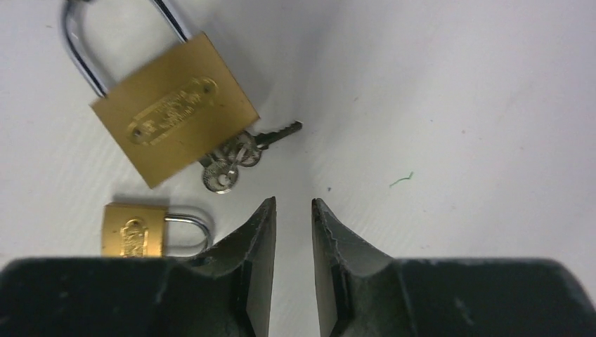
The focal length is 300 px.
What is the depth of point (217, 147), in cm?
15.0
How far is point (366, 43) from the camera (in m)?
0.17
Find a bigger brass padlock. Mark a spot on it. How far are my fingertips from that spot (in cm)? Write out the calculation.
Where the fingertips would meet: pixel (293, 203), depth: about 15.0 cm
Bigger brass padlock: pixel (176, 109), depth: about 14.4 cm
Ahead = object depth - fingertip depth = 14.4 - 15.0 = -0.6 cm
Right of the fingertips: about -5.5 cm
Down from the fingertips: about -4.5 cm
Distance = sqrt(ahead^2 + right^2 + down^2) = sqrt((-0.6)^2 + (-5.5)^2 + (-4.5)^2) = 7.1 cm
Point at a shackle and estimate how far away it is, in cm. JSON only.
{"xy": [88, 68], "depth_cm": 15.3}
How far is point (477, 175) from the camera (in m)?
0.20
